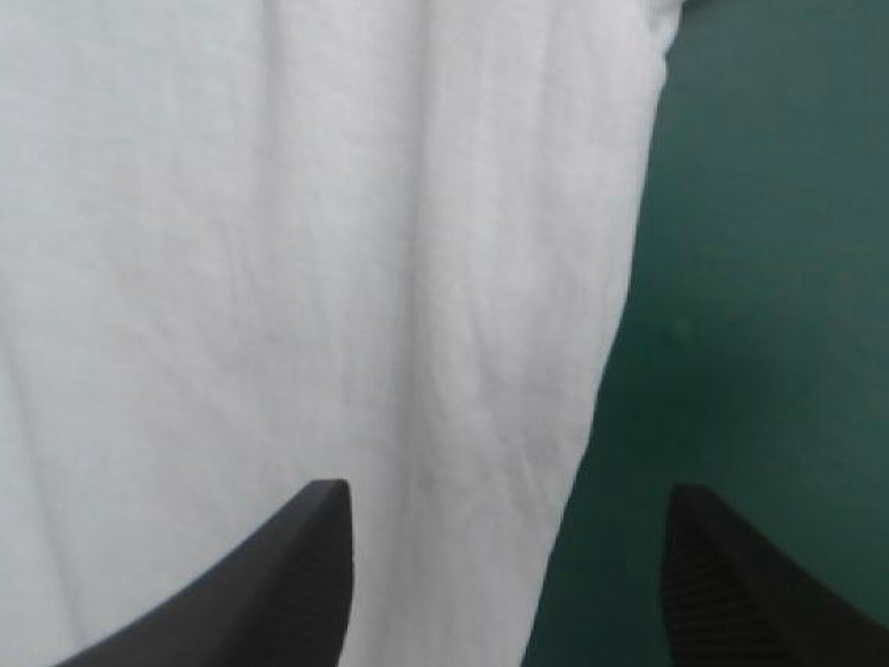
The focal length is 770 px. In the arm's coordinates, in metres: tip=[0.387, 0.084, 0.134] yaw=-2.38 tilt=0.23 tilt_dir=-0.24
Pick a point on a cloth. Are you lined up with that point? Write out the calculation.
Cloth: at (318, 230)
Going straight down, the gripper lands at: (532, 444)
Offset right in the image ≈ -0.047 m
Offset up in the image ≈ 0.045 m
Image right, in the arm's axes = (cos(yaw), sin(yaw)) = (cos(-2.38), sin(-2.38)) = (-0.724, -0.690)
Image up, in the arm's axes = (-sin(yaw), cos(yaw)) = (0.690, -0.724)
Move = offset right × image right + offset up × image up = -0.047 × (-0.724, -0.690) + 0.045 × (0.690, -0.724) = (0.065, 0.000) m
Target = tip + move = (0.387, 0.084) + (0.065, 0.000) = (0.452, 0.084) m
Length of the move = √(0.065² + 0.000²) = 0.065 m
Lined up (within 0.02 m)? 0.065 ≥ 0.02, so no
